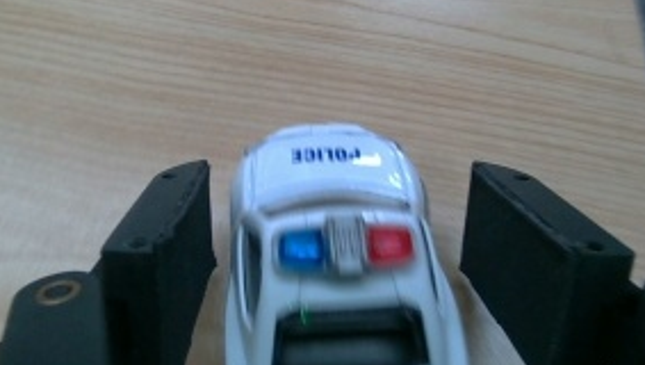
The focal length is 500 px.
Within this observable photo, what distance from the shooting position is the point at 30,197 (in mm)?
117

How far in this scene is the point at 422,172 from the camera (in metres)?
0.125

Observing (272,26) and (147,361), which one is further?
(272,26)

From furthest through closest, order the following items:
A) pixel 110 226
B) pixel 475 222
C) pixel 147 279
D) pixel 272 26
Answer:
1. pixel 272 26
2. pixel 110 226
3. pixel 475 222
4. pixel 147 279

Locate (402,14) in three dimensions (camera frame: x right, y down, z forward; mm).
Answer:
(24, -50, 149)

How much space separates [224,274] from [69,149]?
61 millimetres

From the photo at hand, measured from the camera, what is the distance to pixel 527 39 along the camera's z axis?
0.480ft

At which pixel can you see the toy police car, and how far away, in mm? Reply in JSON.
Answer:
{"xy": [338, 286], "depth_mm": 83}

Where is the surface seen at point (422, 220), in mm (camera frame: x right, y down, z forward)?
(16, 6, 81)

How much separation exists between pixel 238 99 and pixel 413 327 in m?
0.083

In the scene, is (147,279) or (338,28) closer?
(147,279)

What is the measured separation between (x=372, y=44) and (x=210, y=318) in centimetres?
9.0

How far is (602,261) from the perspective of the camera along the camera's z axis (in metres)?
0.067

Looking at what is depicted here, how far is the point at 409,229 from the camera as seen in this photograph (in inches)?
3.24

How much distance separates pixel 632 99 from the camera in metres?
0.139

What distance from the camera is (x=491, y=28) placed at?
148 millimetres

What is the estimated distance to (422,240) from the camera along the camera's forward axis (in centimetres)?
8.0

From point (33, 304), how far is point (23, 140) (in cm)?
8.0
